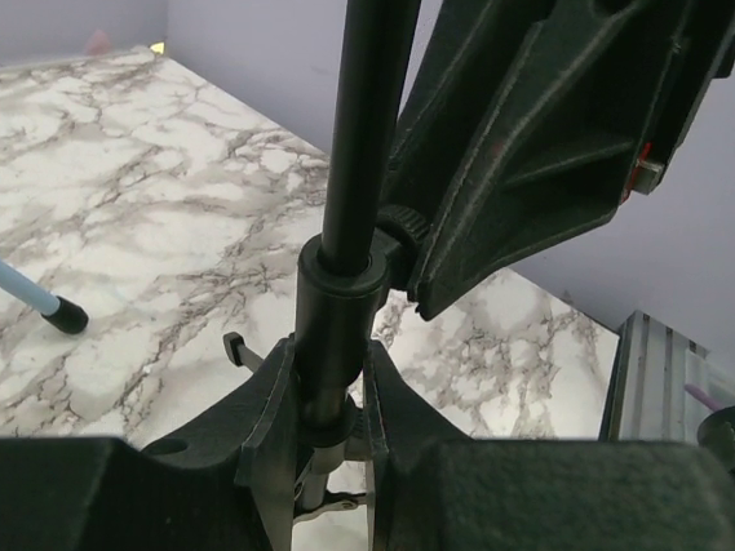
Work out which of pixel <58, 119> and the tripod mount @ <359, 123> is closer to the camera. the tripod mount @ <359, 123>
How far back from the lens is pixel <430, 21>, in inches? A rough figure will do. 22 in
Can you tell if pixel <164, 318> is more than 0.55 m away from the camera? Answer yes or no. no
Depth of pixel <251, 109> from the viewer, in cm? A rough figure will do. 67 cm
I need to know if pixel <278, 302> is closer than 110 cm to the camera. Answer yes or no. yes
